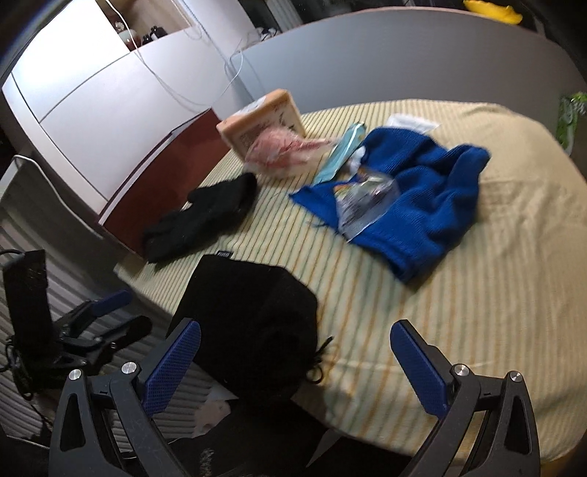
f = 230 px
1. What's the depth of the spot at (376, 369) in this frame, in mm? Use a full sentence.
The depth of the spot at (376, 369) is 124 mm.
2. Tell which is farther away: the spot at (155, 84) or the spot at (439, 254). Use a full sentence.
Of the spot at (155, 84) and the spot at (439, 254), the camera is farther from the spot at (155, 84).
3. Could you check which is nearer to the camera, the spot at (284, 80) or the spot at (225, 302)? Use a full sentence.
Of the two, the spot at (284, 80) and the spot at (225, 302), the one nearest the camera is the spot at (225, 302).
4. What's the camera depth reading for the spot at (423, 83), in mm? Use a full sentence.
The estimated depth of the spot at (423, 83) from the camera is 437 mm.
5. Find the distance between the spot at (143, 327) and the camera. Report lengths in mm. Use a full sentence.
From the viewpoint of this photo, the spot at (143, 327) is 142 mm away.
6. Can you estimate how far the spot at (439, 254) is from the spot at (225, 302), in mm? Reply in plain English.
Straight-line distance, the spot at (225, 302) to the spot at (439, 254): 162 mm.
7. how far is it the spot at (143, 327) to the spot at (155, 84)
Report lengths in mm. Use a full sentence.
From the spot at (143, 327) to the spot at (155, 84) it is 627 mm.
